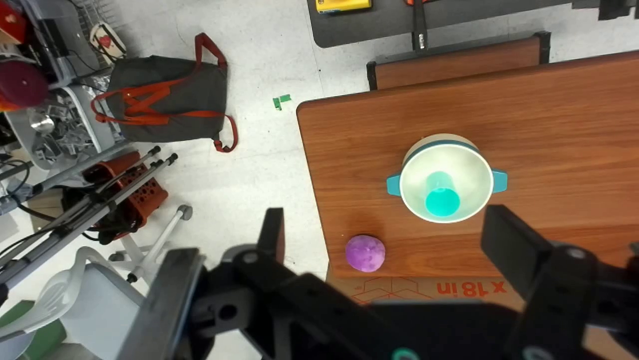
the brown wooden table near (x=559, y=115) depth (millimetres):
502
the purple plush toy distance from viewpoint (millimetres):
617
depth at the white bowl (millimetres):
551
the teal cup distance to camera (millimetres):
524
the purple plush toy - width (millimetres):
68
